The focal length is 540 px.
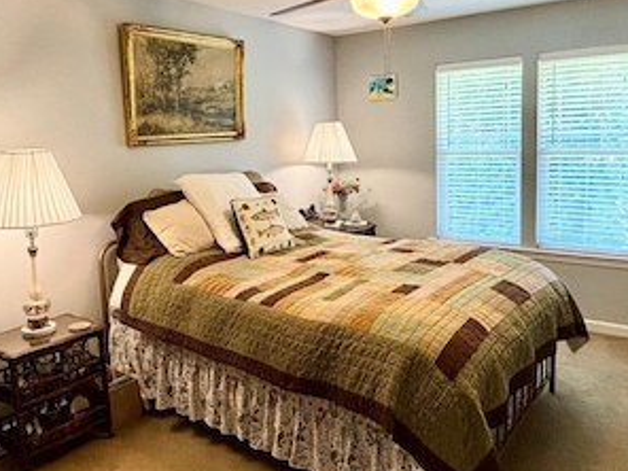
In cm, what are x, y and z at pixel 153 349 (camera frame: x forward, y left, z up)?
(291, 86, -58)

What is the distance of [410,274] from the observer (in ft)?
8.85

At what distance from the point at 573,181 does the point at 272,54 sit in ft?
8.12

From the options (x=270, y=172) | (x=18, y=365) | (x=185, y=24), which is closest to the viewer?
(x=18, y=365)

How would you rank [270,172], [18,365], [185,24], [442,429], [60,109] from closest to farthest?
[442,429] < [18,365] < [60,109] < [185,24] < [270,172]

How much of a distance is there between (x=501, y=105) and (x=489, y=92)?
14 centimetres

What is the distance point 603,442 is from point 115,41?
11.0 feet

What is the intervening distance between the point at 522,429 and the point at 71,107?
2918 mm

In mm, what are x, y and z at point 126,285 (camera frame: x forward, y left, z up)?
(2983, 1044, -256)

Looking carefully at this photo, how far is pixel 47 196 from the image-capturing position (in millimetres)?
2404

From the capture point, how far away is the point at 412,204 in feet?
15.8

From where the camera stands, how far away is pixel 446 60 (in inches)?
172

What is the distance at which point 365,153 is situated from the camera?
4981mm

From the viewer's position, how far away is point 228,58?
3803 millimetres

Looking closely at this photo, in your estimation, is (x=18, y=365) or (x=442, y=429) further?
(x=18, y=365)

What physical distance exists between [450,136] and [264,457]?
2.97 meters

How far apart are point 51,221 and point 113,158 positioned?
905mm

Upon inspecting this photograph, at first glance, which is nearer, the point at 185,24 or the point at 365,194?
the point at 185,24

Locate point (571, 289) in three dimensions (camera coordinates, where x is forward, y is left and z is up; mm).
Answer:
(4151, -1888, -369)

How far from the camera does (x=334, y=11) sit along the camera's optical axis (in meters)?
3.88

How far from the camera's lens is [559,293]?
9.32 ft

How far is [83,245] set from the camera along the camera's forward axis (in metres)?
3.08

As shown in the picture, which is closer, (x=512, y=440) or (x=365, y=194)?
(x=512, y=440)
